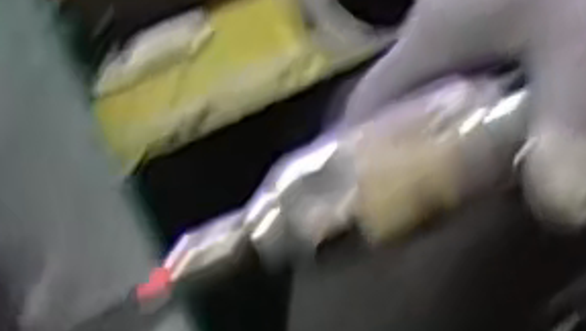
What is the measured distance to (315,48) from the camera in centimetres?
46.5

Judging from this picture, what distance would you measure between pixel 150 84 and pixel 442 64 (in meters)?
0.150

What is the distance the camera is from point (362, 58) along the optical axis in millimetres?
462

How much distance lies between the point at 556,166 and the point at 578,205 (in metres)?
0.013

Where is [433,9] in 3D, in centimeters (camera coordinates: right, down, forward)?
(4.5, -5.0, 36.5)

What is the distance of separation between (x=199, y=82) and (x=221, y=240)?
128mm

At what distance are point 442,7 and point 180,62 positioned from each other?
0.449 feet

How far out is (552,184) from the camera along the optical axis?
0.320 m

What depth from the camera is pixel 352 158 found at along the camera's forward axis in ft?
1.120

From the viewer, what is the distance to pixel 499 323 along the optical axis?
1.635 ft

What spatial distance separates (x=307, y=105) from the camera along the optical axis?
45.9cm

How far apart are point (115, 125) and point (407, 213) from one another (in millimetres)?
158

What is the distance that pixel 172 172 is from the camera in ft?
1.489

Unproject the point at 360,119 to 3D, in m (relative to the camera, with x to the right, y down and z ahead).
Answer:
(0.022, -0.015, 0.364)

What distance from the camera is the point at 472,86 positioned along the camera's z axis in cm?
34.9

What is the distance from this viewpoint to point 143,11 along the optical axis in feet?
1.561

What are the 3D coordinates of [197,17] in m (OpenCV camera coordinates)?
(-0.039, -0.061, 0.468)

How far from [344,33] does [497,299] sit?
133 mm
